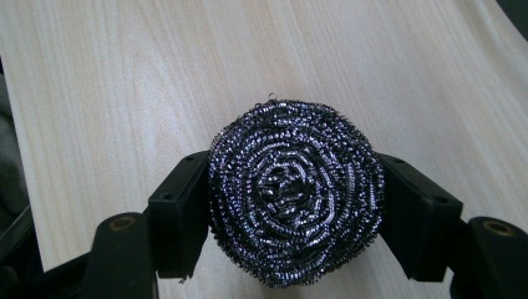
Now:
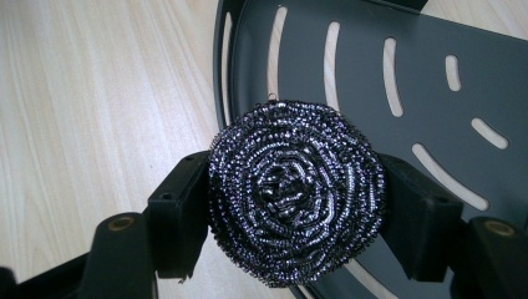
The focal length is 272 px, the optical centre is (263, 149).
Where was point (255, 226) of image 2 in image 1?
moved
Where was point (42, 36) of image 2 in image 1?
out of view
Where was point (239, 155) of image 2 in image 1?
moved
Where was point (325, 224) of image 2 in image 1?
moved
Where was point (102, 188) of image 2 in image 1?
out of view
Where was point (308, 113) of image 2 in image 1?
moved
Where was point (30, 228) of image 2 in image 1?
[127, 30]
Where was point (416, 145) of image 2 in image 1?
out of view
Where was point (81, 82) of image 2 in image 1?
out of view
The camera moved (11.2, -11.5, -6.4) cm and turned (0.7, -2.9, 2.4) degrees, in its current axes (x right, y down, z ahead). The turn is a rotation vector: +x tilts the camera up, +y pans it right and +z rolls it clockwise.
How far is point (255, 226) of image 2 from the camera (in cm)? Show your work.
Match in image 1: it moved, so can't triangulate
Depth by eye ≈ 7.0 cm
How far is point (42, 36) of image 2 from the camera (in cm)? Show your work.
Match in image 1: out of view, so can't triangulate
Depth by eye ≈ 22.6 cm
